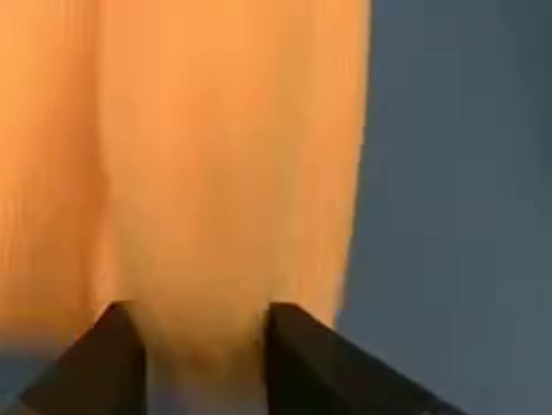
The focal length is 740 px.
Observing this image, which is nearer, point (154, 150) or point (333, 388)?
point (333, 388)

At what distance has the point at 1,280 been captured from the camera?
0.369 ft

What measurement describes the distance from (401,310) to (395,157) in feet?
0.09

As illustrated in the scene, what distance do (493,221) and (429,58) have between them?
0.03 meters

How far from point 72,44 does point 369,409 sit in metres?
0.08

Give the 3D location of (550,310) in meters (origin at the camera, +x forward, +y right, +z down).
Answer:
(0.146, 0.049, 0.019)

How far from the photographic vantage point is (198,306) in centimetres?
11.1

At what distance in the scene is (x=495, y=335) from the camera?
0.461 feet

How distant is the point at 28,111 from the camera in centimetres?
11.7

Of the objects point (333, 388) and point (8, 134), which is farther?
point (8, 134)

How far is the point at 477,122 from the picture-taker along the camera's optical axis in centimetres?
14.3

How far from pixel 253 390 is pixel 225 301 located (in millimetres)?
14

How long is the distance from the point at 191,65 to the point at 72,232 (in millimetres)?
33

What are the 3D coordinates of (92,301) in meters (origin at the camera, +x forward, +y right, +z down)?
(0.117, -0.030, 0.015)

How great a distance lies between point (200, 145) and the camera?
0.12 metres

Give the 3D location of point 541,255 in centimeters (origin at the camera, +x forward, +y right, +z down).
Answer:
(14.5, 4.7, 0.9)

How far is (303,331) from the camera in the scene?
0.10 m

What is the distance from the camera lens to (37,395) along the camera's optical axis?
0.07m

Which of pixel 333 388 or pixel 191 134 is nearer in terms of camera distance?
pixel 333 388

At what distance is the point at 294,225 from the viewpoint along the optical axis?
4.76 inches
